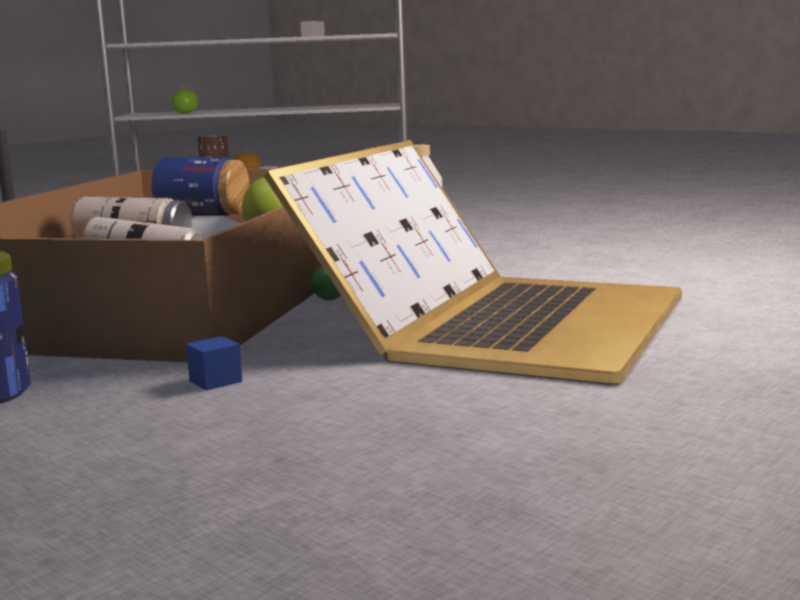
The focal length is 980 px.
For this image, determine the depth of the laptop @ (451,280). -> Approx. 110.1 cm
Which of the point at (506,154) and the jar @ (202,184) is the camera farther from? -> The point at (506,154)
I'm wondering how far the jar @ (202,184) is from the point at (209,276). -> Approx. 42.0 cm
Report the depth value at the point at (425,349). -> Approx. 91.8 cm
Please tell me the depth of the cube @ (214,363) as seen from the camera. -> Approx. 86.1 cm
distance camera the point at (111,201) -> Approx. 129.1 cm
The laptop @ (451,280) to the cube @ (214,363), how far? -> Approx. 33.6 cm
